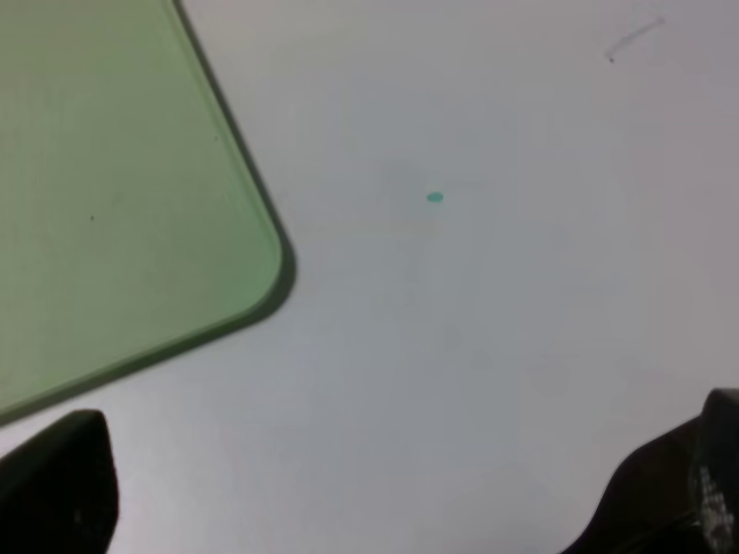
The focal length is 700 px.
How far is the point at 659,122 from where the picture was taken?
40.0cm

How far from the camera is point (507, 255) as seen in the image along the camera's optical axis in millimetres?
370

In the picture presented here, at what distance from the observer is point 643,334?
353 millimetres

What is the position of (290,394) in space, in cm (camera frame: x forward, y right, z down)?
(34.2, -3.8, 5.8)

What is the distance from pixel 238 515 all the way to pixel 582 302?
0.197 m

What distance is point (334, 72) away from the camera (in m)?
0.414

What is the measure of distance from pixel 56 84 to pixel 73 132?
35mm

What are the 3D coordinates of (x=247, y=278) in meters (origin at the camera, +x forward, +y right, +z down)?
(0.364, -0.062, 0.002)

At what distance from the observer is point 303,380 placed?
0.345 m

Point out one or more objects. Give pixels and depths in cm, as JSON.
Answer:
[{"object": "tray", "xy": [114, 172], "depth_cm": 38.7}]

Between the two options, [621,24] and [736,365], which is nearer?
[736,365]

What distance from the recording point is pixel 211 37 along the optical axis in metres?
0.424

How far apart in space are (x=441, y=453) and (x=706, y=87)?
0.862 feet

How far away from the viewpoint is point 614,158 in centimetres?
39.2

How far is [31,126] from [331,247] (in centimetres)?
18.5

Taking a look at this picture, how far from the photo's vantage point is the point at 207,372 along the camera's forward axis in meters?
0.346
